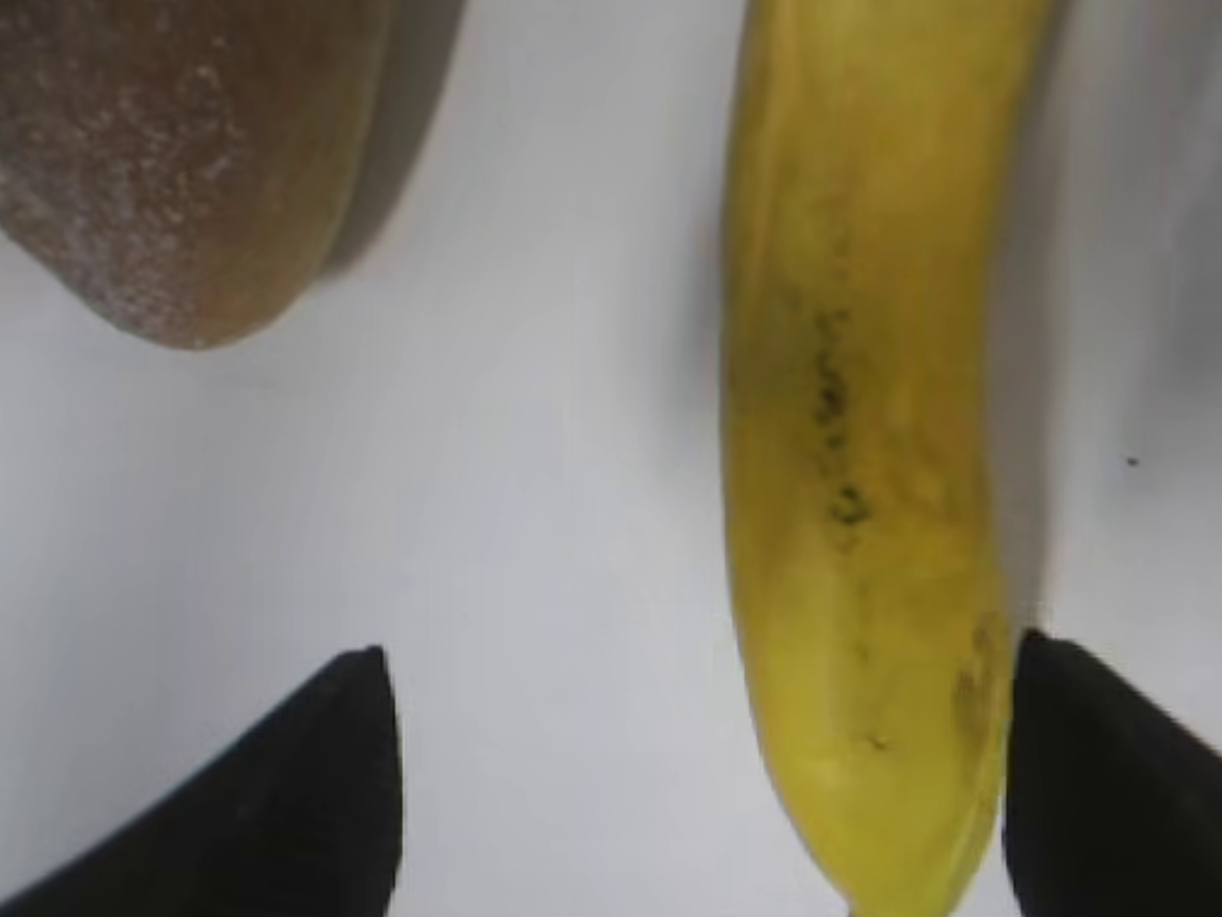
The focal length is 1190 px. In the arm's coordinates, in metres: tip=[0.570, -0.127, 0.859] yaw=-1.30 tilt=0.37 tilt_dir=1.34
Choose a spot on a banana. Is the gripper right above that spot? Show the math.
Banana: pixel (876, 428)
Spot straight below the gripper: (774, 621)
Offset right in the image ≈ 0.012 m
Offset up in the image ≈ 0.027 m
Image right, in the arm's axes = (cos(yaw), sin(yaw)) = (cos(-1.30), sin(-1.30)) = (0.267, -0.964)
Image up, in the arm's axes = (-sin(yaw), cos(yaw)) = (0.964, 0.267)
Move = offset right × image right + offset up × image up = 0.012 × (0.267, -0.964) + 0.027 × (0.964, 0.267) = (0.029, -0.004) m
Goal = tip + move = (0.570, -0.127) + (0.029, -0.004) = (0.599, -0.131) m
Distance to move = √(0.029² + (-0.004)²) = 0.029 m
Lined up (within 0.02 m)? 0.029 ≥ 0.02, so no
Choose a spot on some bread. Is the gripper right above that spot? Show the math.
Bread: pixel (175, 139)
Spot straight below the gripper: (774, 621)
Offset right in the image ≈ -0.072 m
Offset up in the image ≈ 0.058 m
Image right, in the arm's axes = (cos(yaw), sin(yaw)) = (cos(-1.30), sin(-1.30)) = (0.267, -0.964)
Image up, in the arm's axes = (-sin(yaw), cos(yaw)) = (0.964, 0.267)
Move = offset right × image right + offset up × image up = -0.072 × (0.267, -0.964) + 0.058 × (0.964, 0.267) = (0.037, 0.085) m
Goal = tip + move = (0.570, -0.127) + (0.037, 0.085) = (0.607, -0.042) m
Distance to move = √(0.037² + 0.085²) = 0.093 m
Lined up (within 0.02 m)? 0.093 ≥ 0.02, so no
